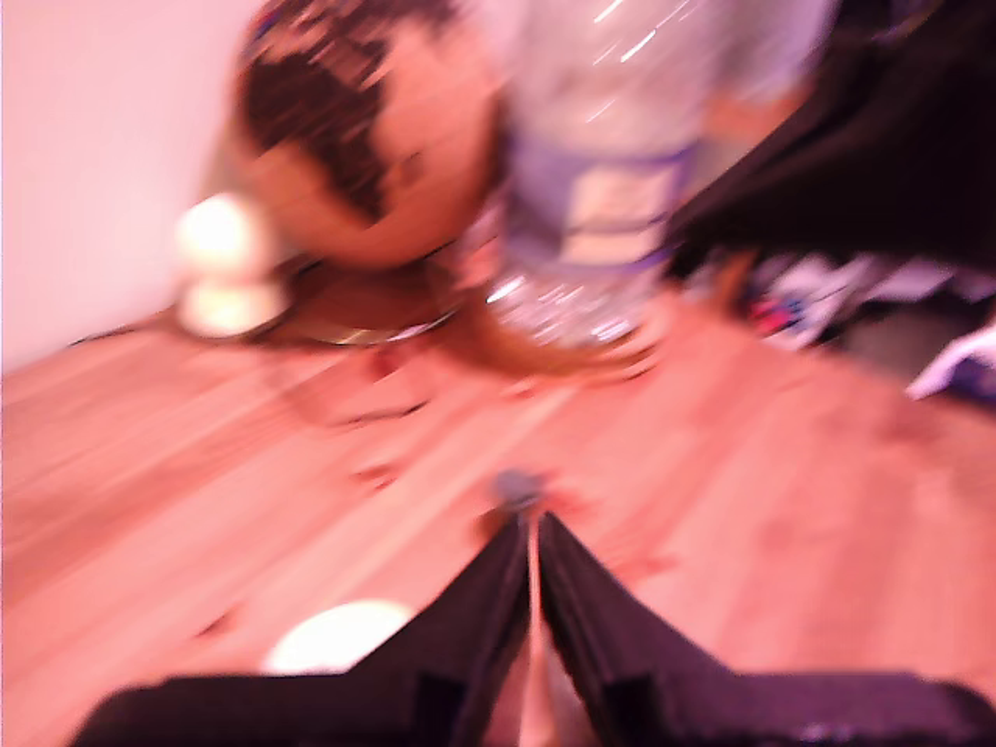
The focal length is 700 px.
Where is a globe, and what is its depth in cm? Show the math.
Pixel: (368, 123)
Endpoints: (232, 134), (500, 134)
Size in pixels = 500 - 232 = 268 px
Physical size: about 20.8 cm
Depth = focal length * physical size / size in pixels = 700 * 20.8 / 268 = 54.3 cm
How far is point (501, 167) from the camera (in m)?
0.586
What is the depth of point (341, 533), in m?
0.465
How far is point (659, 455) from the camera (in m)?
0.561
